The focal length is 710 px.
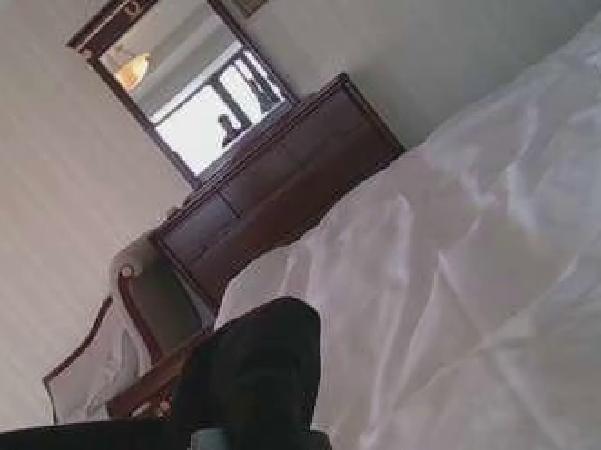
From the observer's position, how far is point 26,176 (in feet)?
12.269

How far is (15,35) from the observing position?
3617 mm

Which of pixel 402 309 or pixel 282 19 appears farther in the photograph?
pixel 282 19

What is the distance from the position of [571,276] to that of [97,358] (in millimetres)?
3320

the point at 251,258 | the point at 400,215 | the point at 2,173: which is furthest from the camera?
the point at 2,173

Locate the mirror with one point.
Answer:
[186, 86]

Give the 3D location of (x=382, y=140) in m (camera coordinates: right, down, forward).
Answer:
(0.347, -0.360, 3.185)

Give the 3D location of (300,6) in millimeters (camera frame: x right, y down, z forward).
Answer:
(-7, -1056, 3562)

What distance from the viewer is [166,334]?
3232 mm

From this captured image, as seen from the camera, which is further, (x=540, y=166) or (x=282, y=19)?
(x=282, y=19)

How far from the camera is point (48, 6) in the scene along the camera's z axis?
3.591 meters

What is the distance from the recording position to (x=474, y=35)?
3.560 metres

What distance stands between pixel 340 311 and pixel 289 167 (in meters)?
2.342

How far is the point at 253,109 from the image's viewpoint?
3.621 metres

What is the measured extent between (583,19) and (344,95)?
123.6 cm

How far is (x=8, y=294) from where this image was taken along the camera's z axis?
3848mm

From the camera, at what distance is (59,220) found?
3.773m

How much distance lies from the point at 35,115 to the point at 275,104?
126.7 centimetres
